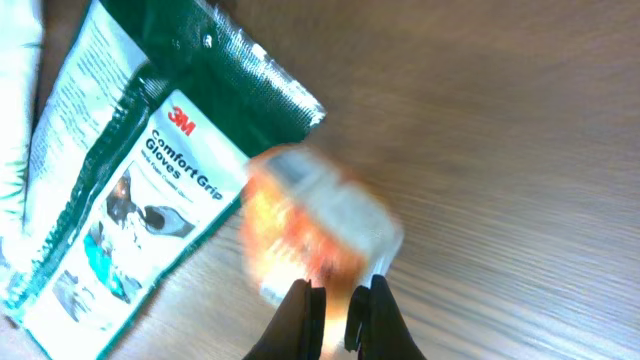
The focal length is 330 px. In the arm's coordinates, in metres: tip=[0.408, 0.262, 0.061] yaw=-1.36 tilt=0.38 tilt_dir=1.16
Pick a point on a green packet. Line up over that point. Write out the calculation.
Green packet: at (210, 105)
Going straight down, the gripper lands at: (362, 221)
Gap right in the picture: about -0.077 m
Gap up in the picture: about 0.055 m
Picture right, in the arm's axes = (cos(yaw), sin(yaw)) = (cos(-1.36), sin(-1.36)) = (0.209, -0.978)
Picture up, in the arm's axes = (-sin(yaw), cos(yaw)) = (0.978, 0.209)
Move = gap right * picture right + gap up * picture up = -0.077 * (0.209, -0.978) + 0.055 * (0.978, 0.209) = (0.038, 0.087) m
New position = tip + move = (0.408, 0.262) + (0.038, 0.087) = (0.446, 0.349) m
Distance to move = sqrt(0.038^2 + 0.087^2) = 0.095 m
Lined up before moving (within 0.02 m)? 0.095 >= 0.02, so no
